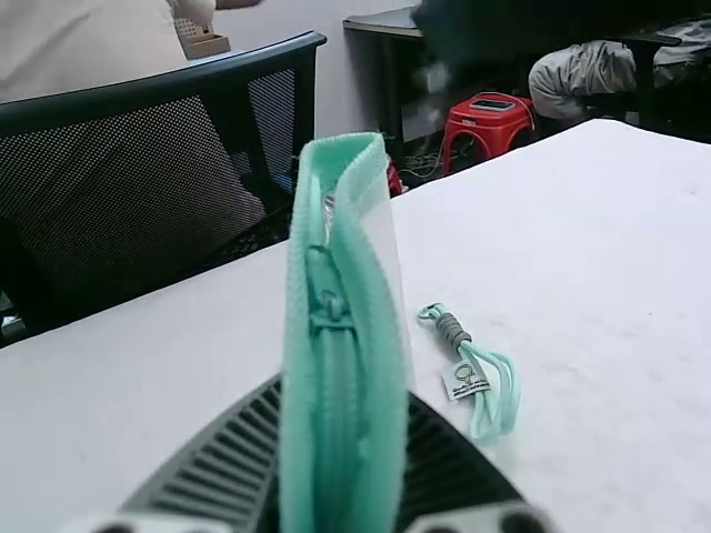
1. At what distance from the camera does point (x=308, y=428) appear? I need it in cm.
9.3 cm
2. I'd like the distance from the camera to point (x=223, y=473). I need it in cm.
8.8 cm
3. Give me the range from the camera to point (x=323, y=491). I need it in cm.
9.3 cm
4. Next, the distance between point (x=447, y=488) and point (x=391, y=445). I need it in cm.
1.2 cm
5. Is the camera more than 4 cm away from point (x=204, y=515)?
Yes
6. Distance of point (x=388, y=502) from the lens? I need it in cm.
8.9 cm
